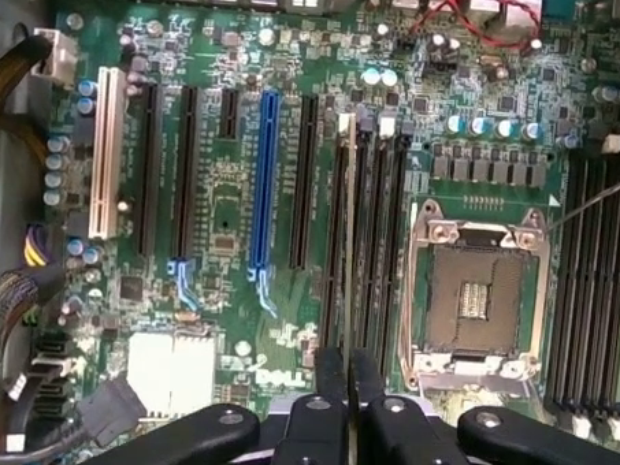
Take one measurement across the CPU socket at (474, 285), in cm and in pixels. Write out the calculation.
Real size ≈ 8.1 cm
Endpoints: (466, 373), (480, 222)
Apparent size = √((480 − 466)² + (373 − 222)²) = 152 px
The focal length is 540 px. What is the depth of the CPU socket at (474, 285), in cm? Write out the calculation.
Depth = focal length × real size / apparent size = 540 × 8.1 / 152 = 28.8 cm
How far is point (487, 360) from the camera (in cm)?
28.8
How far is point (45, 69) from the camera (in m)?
0.251
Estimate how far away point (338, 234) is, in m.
0.281
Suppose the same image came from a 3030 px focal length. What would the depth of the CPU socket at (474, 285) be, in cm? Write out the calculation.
Depth = focal length × real size / apparent size = 3030 × 8.1 / 152 = 161.5 cm
